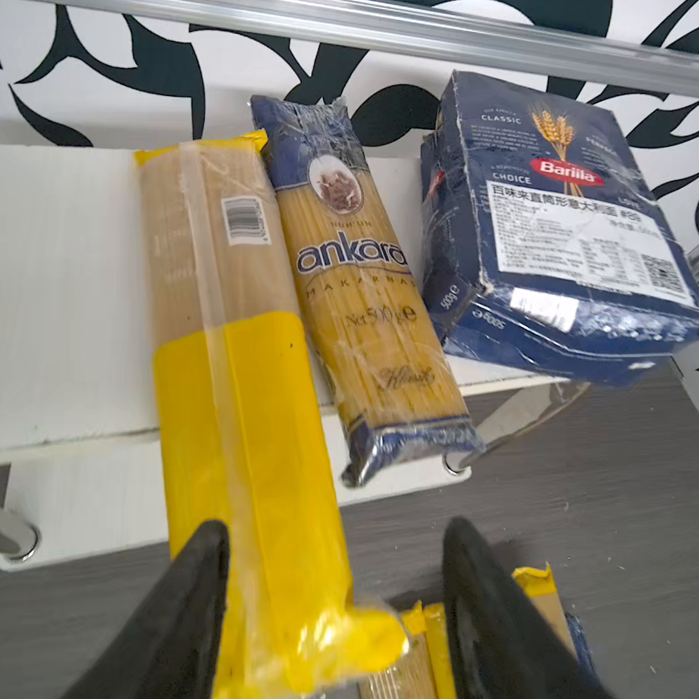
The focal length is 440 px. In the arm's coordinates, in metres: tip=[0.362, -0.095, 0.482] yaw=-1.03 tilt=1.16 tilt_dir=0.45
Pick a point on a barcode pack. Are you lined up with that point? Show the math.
Barcode pack: pixel (560, 288)
Going straight down, the gripper lands at: (280, 600)
Offset right in the image ≈ 0.137 m
Offset up in the image ≈ 0.131 m
Image right, in the arm's axes = (cos(yaw), sin(yaw)) = (cos(-1.03), sin(-1.03)) = (0.515, -0.857)
Image up, in the arm's axes = (-sin(yaw), cos(yaw)) = (0.857, 0.515)
Move = offset right × image right + offset up × image up = 0.137 × (0.515, -0.857) + 0.131 × (0.857, 0.515) = (0.183, -0.050) m
Target = tip + move = (0.362, -0.095) + (0.183, -0.050) = (0.545, -0.145) m
Distance to move = √(0.183² + (-0.050)²) = 0.190 m
Lined up (within 0.02 m)? 0.190 ≥ 0.02, so no
